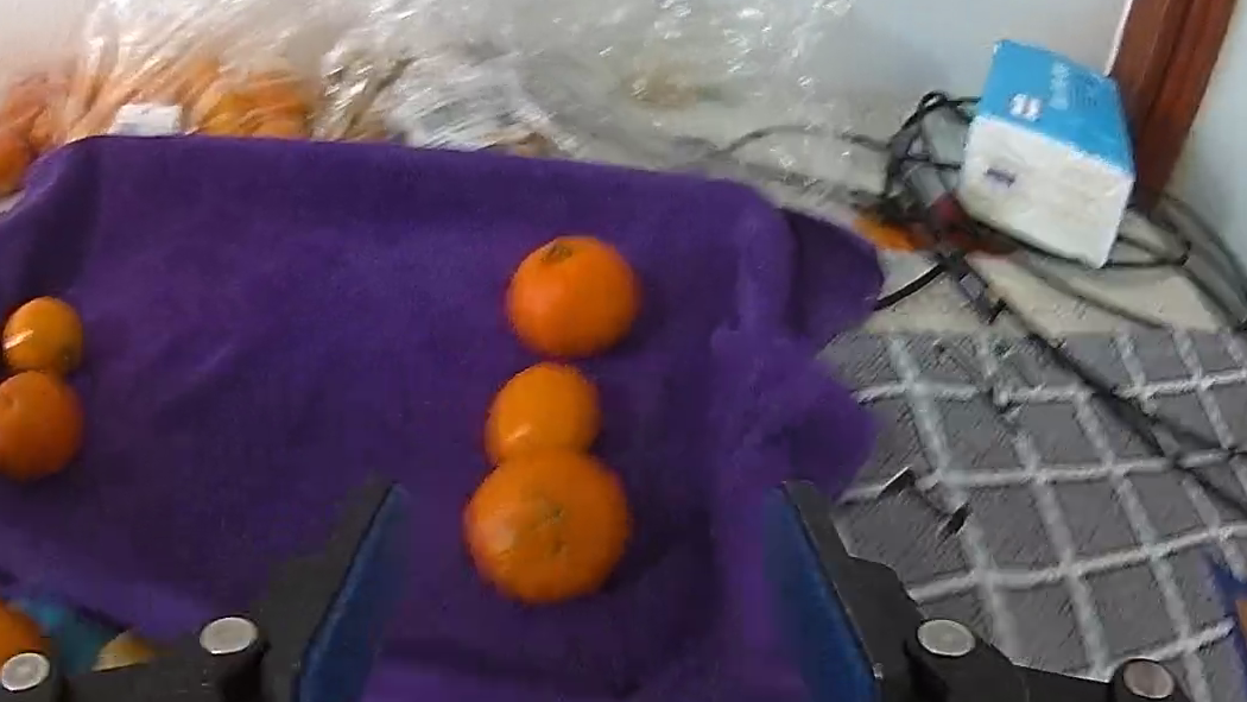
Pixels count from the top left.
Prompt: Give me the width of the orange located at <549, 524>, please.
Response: 42 millimeters

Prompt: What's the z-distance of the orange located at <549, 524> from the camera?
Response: 176 millimeters

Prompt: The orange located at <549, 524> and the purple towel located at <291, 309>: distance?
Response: 151 millimeters

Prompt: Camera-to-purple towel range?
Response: 270 millimeters

